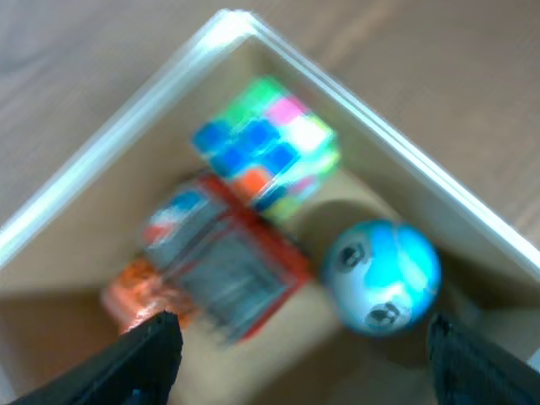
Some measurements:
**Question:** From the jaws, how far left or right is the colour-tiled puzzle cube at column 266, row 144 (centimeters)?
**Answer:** left 1.6 centimeters

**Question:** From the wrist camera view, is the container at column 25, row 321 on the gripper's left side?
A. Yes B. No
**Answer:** A

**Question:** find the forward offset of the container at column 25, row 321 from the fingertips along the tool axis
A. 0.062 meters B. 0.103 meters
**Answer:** A

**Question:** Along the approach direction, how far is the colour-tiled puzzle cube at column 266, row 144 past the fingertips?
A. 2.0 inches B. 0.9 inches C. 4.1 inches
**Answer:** C

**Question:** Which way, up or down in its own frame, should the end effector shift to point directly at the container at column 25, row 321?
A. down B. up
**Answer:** A

